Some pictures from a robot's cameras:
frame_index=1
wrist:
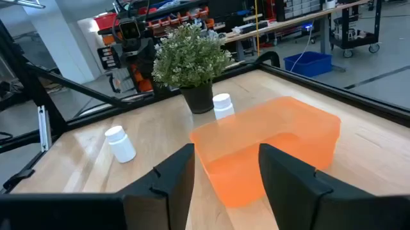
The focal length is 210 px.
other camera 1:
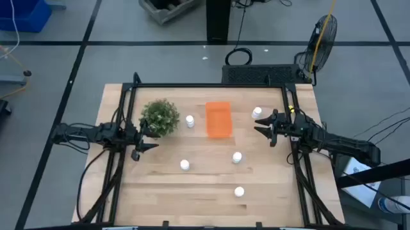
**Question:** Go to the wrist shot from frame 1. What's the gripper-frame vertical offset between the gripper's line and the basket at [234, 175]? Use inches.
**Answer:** 4.3 down

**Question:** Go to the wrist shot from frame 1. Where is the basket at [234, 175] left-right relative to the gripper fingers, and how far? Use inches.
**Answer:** 1.1 to the right

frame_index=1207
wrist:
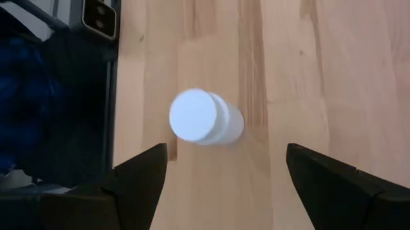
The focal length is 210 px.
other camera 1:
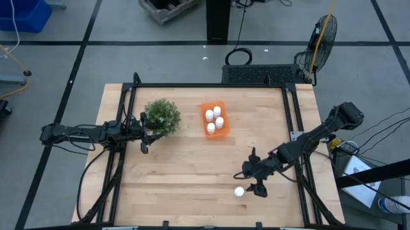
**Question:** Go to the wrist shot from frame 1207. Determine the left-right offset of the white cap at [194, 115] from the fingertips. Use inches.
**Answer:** 0.7 to the left

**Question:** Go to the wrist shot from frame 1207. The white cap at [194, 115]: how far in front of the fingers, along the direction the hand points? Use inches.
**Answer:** 1.3

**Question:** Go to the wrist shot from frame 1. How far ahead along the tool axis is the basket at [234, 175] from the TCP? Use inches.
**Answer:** 4.9

